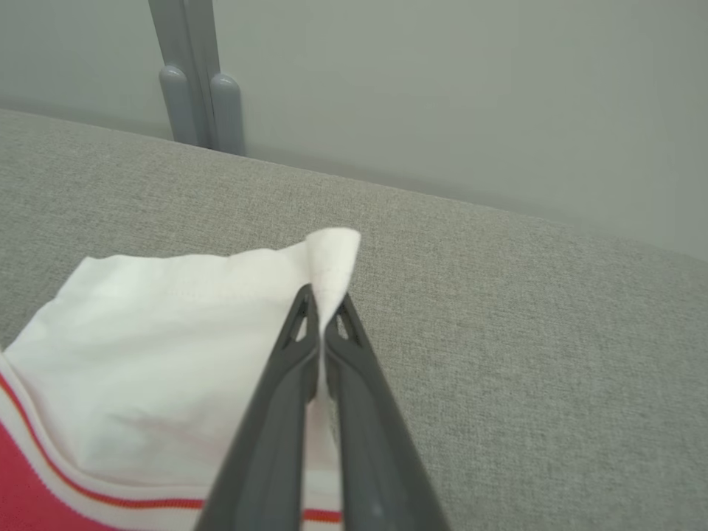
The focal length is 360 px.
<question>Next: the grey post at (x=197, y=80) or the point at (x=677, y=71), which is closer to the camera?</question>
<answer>the point at (x=677, y=71)</answer>
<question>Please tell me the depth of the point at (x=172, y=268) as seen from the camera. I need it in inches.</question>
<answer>6.1 in</answer>
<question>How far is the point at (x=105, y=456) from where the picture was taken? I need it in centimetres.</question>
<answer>11.4 cm</answer>
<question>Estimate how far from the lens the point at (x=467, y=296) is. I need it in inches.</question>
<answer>8.1 in</answer>
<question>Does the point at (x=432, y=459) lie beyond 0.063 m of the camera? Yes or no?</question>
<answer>yes</answer>
